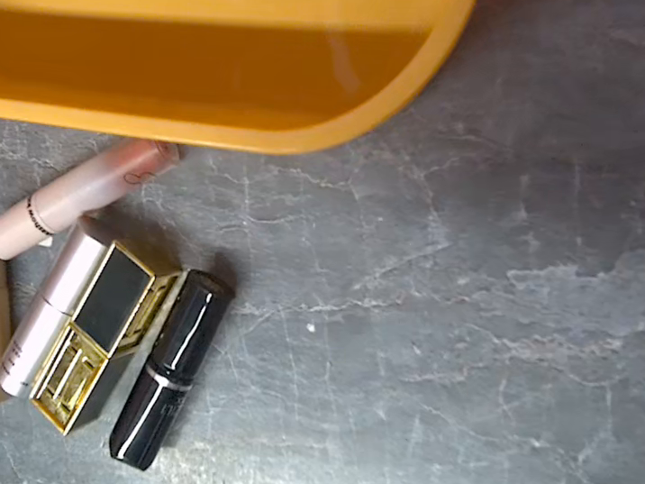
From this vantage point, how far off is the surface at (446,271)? 8.6 in
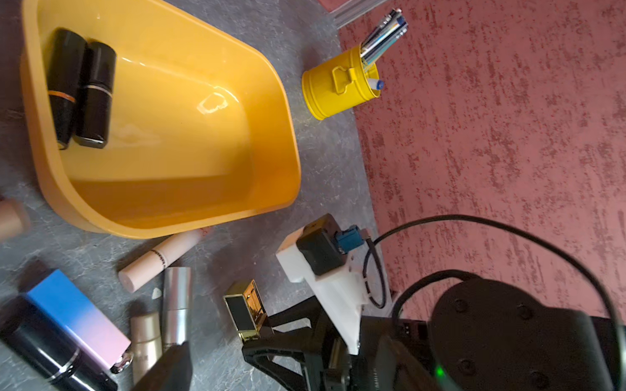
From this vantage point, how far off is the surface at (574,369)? 5.4 in
